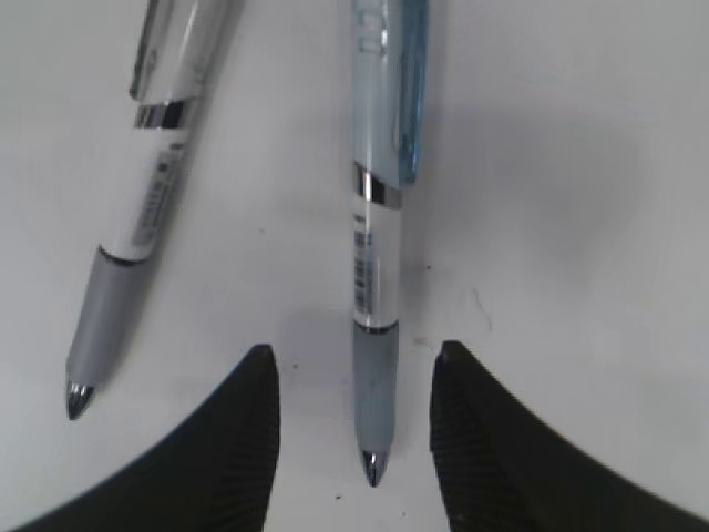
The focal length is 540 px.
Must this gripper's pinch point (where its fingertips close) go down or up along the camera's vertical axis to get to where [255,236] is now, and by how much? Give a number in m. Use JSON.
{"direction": "up", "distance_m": 0.027}

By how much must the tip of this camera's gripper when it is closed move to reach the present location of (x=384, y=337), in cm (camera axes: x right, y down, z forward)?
(0.8, -0.2, 1.5)

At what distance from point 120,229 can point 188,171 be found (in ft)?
0.07

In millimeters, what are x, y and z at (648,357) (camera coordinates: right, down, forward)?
(80, 31, 151)

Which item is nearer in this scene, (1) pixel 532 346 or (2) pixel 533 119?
(2) pixel 533 119

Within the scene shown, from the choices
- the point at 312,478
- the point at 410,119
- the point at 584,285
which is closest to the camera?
the point at 410,119

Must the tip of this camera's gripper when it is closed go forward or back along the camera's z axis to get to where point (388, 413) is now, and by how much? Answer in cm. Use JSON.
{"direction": "forward", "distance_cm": 2.7}

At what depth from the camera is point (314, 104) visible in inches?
4.86

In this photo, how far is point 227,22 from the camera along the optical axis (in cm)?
11.7

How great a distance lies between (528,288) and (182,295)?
91mm

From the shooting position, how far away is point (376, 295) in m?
0.13

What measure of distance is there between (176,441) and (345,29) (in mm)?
87

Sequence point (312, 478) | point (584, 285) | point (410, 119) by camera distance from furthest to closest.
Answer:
1. point (312, 478)
2. point (584, 285)
3. point (410, 119)

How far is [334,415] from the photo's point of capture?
15.9 centimetres

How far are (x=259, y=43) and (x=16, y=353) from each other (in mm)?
109

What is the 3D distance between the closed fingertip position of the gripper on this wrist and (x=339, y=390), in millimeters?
38

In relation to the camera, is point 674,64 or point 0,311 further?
point 0,311

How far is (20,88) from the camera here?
123 millimetres

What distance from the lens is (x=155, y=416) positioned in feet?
0.52

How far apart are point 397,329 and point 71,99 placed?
0.308ft

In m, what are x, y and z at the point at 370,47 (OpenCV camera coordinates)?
(0.003, -0.040, 0.111)

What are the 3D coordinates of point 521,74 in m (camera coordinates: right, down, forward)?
(0.037, -0.038, 0.121)

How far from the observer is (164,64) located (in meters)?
0.11

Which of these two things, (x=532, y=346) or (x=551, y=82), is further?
(x=532, y=346)

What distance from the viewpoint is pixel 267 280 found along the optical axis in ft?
0.46

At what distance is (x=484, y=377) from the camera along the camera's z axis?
3.91 inches

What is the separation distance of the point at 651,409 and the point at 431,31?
0.402ft
